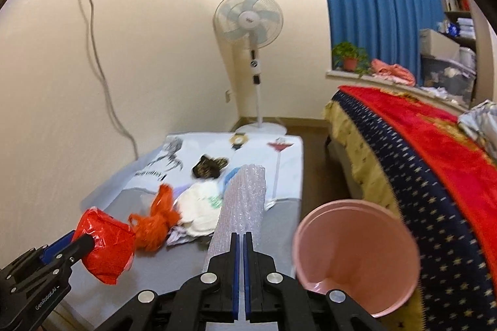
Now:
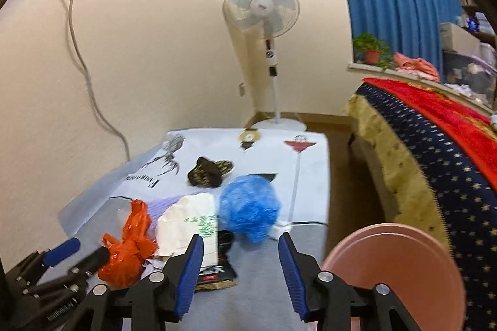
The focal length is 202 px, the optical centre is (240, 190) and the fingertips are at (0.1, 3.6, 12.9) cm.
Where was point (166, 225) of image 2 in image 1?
[185, 203]
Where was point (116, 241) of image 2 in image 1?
[142, 218]
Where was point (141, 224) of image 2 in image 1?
[169, 200]
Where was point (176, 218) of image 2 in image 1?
[191, 198]
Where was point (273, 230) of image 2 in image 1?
[264, 206]
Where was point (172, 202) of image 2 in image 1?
[186, 188]
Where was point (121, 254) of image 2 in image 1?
[155, 223]
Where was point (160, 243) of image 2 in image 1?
[183, 215]
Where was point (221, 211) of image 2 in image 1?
[224, 193]
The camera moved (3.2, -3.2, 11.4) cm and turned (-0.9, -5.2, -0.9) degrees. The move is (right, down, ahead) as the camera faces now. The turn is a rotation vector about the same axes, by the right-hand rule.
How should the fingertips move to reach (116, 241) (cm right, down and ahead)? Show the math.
Match in image 1: (142, 218)
Lens distortion: too large to triangulate
Depth by eye ≈ 25.7 cm
Right of the camera ≈ -18.8 cm
Down from the camera ≈ 7.8 cm
From the fingertips = (right, down, depth) − fingertips = (-18.8, 7.8, 25.7) − (0.1, 3.6, 12.9) = (-18.9, 4.2, 12.8) cm
Between the fingers? no
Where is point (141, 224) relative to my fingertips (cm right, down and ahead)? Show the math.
Match in image 1: (169, 200)
Lens distortion: too large to triangulate
Depth by eye ≈ 22.7 cm
Right of the camera ≈ -12.3 cm
Down from the camera ≈ 4.2 cm
From the fingertips = (right, down, depth) − fingertips = (-12.3, 4.2, 22.7) − (0.1, 3.6, 12.9) = (-12.4, 0.6, 9.8) cm
Between the fingers? no
